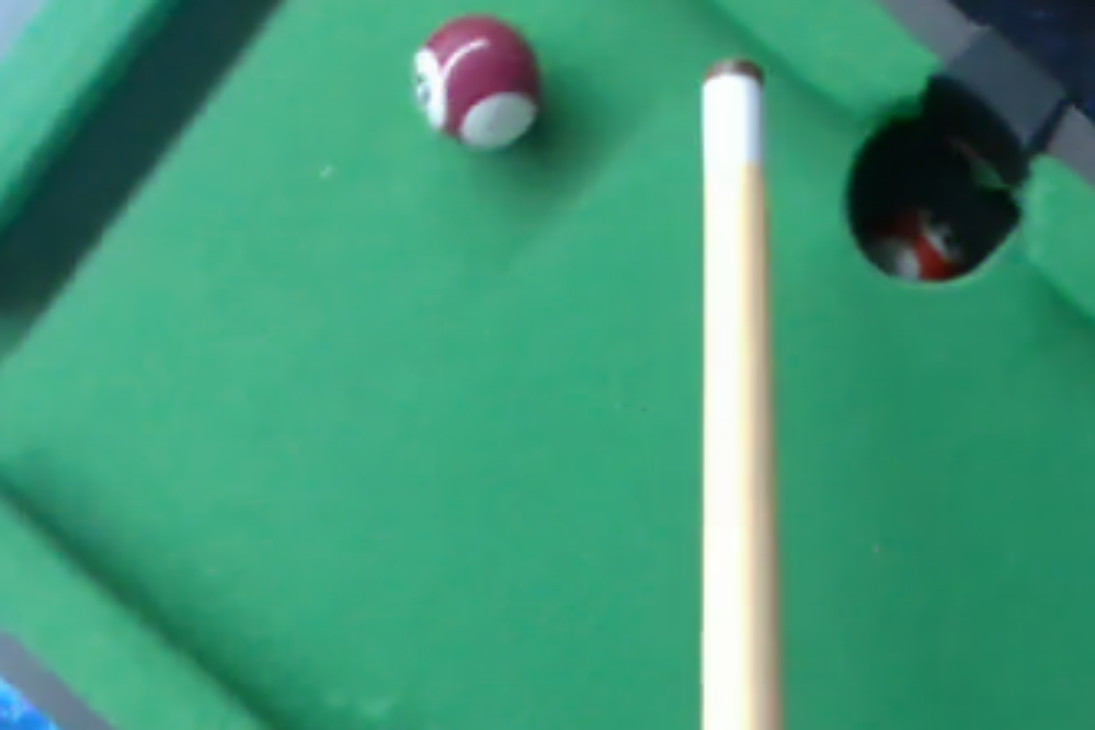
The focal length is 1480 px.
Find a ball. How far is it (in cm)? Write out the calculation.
Pixel: (478, 73)
Opposite edges: (476, 14), (476, 146)
Size in the image = 146 - 14 = 132 px
Actual size ≈ 2.5 cm
Depth = focal length · actual size / size in the image = 1480 · 2.5 / 132 = 28.0 cm
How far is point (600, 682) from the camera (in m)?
0.315
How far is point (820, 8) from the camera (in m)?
0.285
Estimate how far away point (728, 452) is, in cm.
19.6
